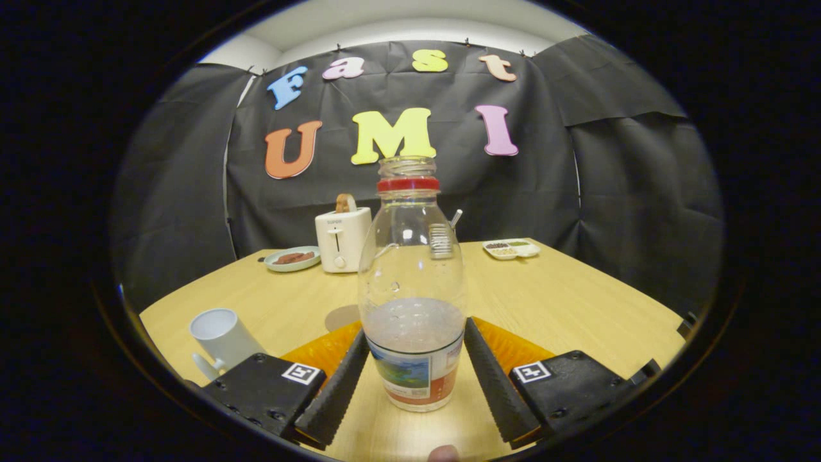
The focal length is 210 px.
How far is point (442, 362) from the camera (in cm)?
10.8
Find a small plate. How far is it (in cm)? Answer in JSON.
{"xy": [292, 267], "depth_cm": 50.1}
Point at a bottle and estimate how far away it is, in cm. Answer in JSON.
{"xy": [412, 283], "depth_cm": 10.3}
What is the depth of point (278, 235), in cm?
83.7
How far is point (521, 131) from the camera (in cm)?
73.0
